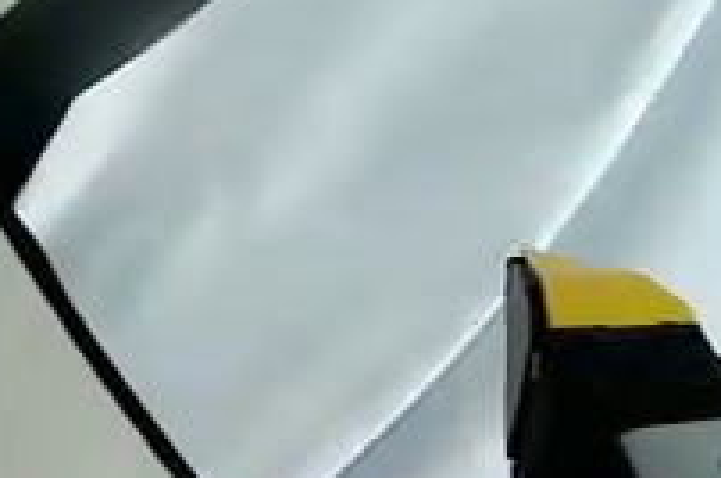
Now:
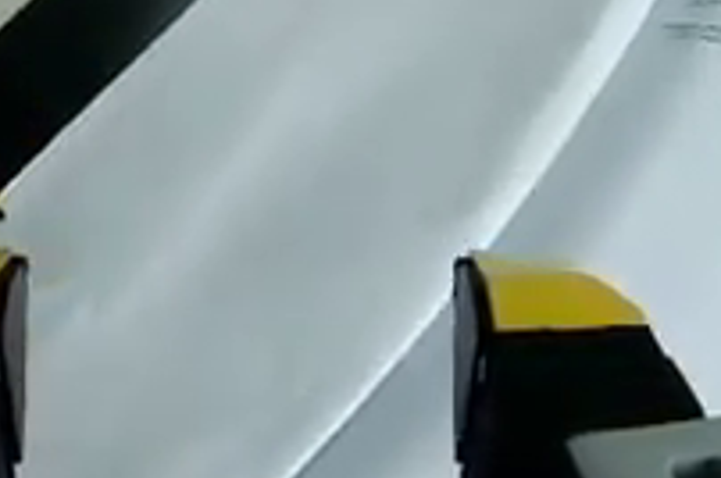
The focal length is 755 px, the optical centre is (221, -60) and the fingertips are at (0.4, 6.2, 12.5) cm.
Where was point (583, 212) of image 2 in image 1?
[690, 123]
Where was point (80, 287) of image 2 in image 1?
[183, 206]
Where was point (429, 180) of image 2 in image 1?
[542, 100]
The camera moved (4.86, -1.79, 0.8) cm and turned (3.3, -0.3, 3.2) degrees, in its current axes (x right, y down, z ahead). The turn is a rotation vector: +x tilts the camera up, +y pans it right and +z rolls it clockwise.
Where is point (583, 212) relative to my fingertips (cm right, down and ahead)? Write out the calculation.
Match in image 1: (690, 123)
Lens distortion: too large to triangulate
Depth ≈ 16.3 cm
Right of the camera ≈ 9.0 cm
Down from the camera ≈ 6.7 cm
From the fingertips = (right, down, depth) - fingertips = (9.0, 6.7, 16.3) - (0.4, 6.2, 12.5) = (8.6, 0.5, 3.8) cm
Would closing now pinch that exact spot? no
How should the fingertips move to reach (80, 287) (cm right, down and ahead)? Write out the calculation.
Match in image 1: (183, 206)
Lens distortion: too large to triangulate
Depth ≈ 22.7 cm
Right of the camera ≈ -4.6 cm
Down from the camera ≈ 11.4 cm
From the fingertips = (right, down, depth) - fingertips = (-4.6, 11.4, 22.7) - (0.4, 6.2, 12.5) = (-5.0, 5.2, 10.2) cm
Would closing now pinch that exact spot? no
